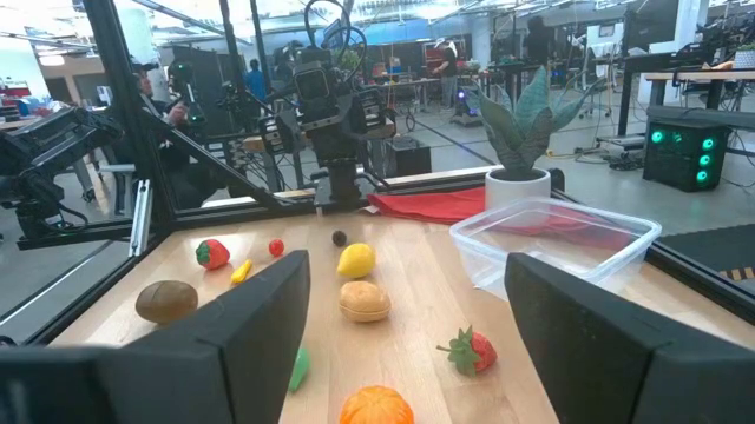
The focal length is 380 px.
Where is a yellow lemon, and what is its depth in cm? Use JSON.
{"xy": [358, 254], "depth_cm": 48.9}
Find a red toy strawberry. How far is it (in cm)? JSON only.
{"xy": [473, 355], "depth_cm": 31.8}
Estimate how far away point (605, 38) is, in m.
4.31
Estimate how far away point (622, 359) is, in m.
0.07
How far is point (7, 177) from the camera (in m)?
0.69
